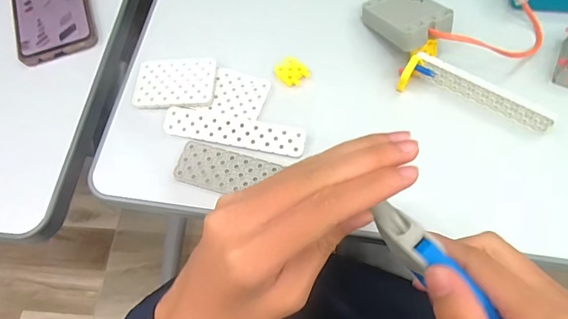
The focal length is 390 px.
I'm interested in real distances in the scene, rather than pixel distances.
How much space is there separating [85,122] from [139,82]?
62mm

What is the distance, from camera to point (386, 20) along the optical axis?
0.348 meters

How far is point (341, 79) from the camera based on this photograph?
363 mm

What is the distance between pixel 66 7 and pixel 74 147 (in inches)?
6.18

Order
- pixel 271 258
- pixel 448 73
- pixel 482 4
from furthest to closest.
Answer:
pixel 482 4 > pixel 448 73 > pixel 271 258

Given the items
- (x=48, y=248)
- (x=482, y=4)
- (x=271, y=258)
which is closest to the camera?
(x=271, y=258)

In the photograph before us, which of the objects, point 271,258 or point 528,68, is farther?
point 528,68

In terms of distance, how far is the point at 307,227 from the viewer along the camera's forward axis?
0.543 ft

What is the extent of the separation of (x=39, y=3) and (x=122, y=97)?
5.73 inches

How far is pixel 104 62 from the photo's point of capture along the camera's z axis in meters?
0.386

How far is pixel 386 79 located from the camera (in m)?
0.359

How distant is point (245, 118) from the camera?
1.136 ft

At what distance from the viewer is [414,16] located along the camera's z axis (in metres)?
0.339

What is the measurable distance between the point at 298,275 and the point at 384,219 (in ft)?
0.176

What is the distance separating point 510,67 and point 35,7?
1.547 ft

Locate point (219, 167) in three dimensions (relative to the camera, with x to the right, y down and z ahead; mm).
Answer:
(-55, 7, 329)

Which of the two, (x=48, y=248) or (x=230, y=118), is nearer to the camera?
(x=230, y=118)

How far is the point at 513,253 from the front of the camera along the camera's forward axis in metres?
0.208

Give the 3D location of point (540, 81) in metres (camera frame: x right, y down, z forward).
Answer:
(0.236, -0.072, 0.356)

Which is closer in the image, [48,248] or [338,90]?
[338,90]

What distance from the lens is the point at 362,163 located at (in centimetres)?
18.0

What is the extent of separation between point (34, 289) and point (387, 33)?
3.224ft

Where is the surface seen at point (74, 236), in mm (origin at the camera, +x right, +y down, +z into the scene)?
(-529, 193, 979)
